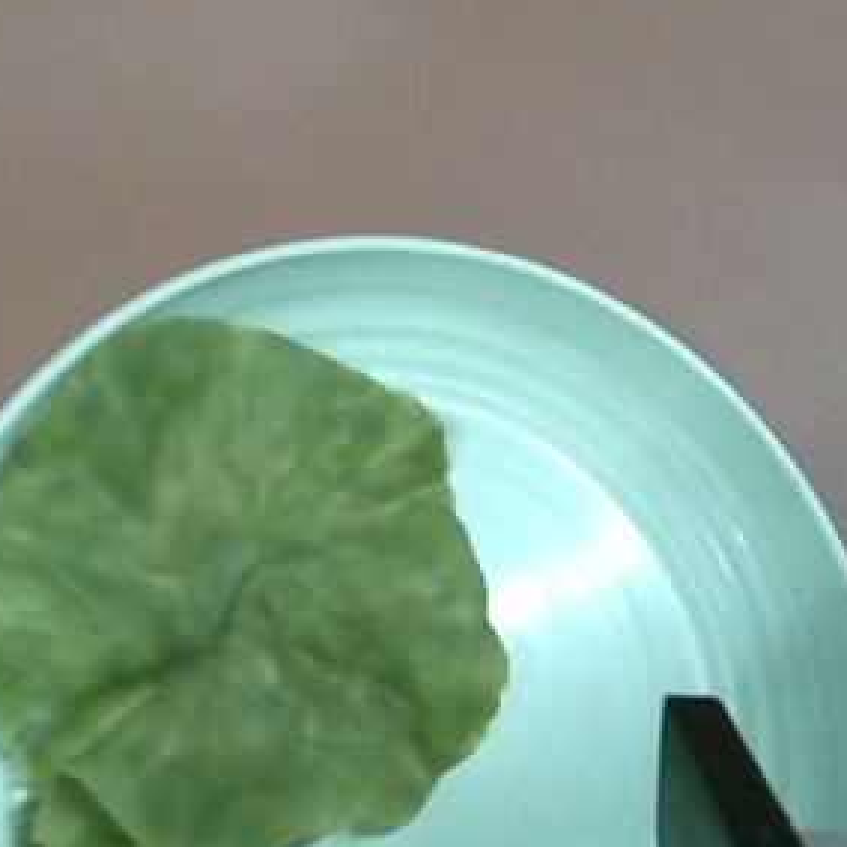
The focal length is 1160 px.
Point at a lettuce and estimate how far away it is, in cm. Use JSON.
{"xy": [234, 600], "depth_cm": 23.5}
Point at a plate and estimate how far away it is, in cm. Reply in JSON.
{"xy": [711, 541], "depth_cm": 25.9}
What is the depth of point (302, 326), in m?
0.261
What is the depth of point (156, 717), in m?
0.214
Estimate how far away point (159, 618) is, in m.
0.231
